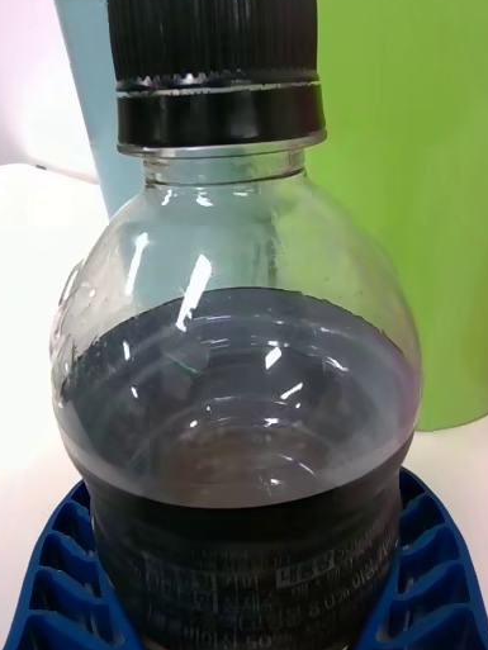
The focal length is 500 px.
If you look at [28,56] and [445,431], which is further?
[28,56]

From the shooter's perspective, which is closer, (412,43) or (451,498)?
(412,43)

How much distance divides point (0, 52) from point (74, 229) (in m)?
0.308

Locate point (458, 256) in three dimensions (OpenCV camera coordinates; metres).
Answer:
(0.091, -0.029, 0.211)

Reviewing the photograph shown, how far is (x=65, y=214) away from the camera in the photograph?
56.9 cm

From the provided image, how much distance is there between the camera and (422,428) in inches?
10.68

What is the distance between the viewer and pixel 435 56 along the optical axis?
16.5 centimetres

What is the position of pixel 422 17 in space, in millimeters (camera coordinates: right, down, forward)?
(59, -101, 159)

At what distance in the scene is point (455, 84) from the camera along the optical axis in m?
0.169

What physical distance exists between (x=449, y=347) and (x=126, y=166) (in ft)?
0.693

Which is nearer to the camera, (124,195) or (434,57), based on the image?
(434,57)

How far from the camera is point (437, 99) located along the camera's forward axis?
17.4 cm

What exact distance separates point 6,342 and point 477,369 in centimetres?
31.7

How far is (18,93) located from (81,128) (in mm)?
134

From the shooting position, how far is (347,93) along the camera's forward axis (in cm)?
18.4

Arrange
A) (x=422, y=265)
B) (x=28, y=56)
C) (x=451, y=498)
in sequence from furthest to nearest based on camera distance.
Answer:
(x=28, y=56) → (x=451, y=498) → (x=422, y=265)

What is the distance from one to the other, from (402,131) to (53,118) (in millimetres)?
578

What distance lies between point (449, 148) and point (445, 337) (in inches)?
3.58

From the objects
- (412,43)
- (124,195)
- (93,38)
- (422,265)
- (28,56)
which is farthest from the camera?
(28,56)

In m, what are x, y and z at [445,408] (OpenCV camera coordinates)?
(0.106, 0.044, 0.263)

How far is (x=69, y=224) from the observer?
0.543 m

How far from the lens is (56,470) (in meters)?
0.269

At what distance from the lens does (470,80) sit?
0.168 m
